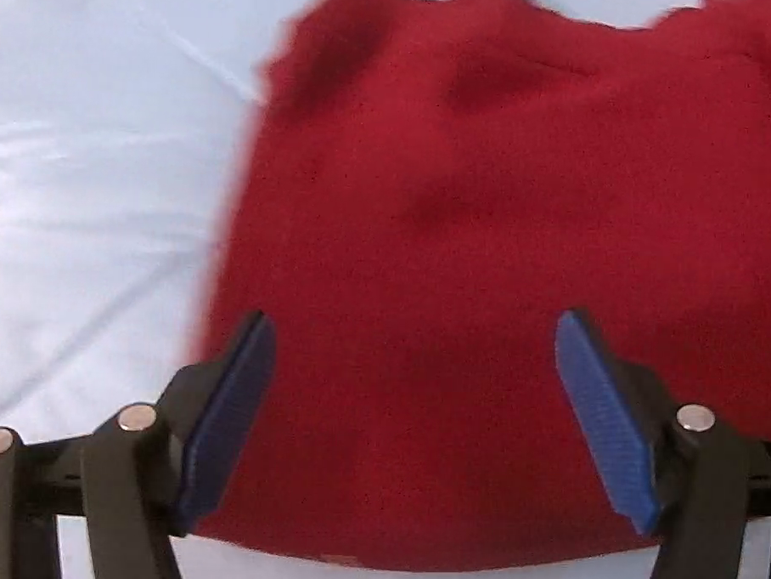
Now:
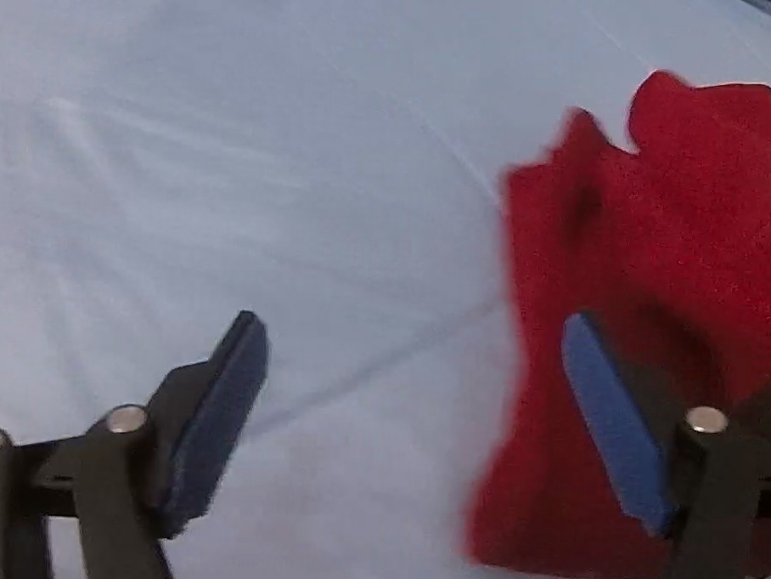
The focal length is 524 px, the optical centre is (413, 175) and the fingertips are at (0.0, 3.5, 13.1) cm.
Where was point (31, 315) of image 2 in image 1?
out of view
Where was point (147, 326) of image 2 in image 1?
out of view
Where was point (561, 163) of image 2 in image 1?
[304, 30]
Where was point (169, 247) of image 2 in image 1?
out of view
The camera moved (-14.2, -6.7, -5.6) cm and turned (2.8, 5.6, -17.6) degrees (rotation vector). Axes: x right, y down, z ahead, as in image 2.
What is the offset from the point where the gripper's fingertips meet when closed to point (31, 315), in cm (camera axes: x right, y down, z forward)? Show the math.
Same point in image 1: out of view, so can't triangulate
Depth by eye: about 19.5 cm
Right of the camera: about -18.3 cm
Down from the camera: about 6.7 cm
From the fingertips = (right, down, depth) - fingertips = (-18.3, 6.7, 19.5) - (0.0, 3.5, 13.1) = (-18.3, 3.2, 6.4) cm
Between the fingers? no
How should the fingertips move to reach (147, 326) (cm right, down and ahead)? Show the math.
Same point in image 1: out of view, so can't triangulate
Depth by eye: about 21.3 cm
Right of the camera: about -12.3 cm
Down from the camera: about 7.0 cm
From the fingertips = (right, down, depth) - fingertips = (-12.3, 7.0, 21.3) - (0.0, 3.5, 13.1) = (-12.3, 3.5, 8.2) cm
Between the fingers? no
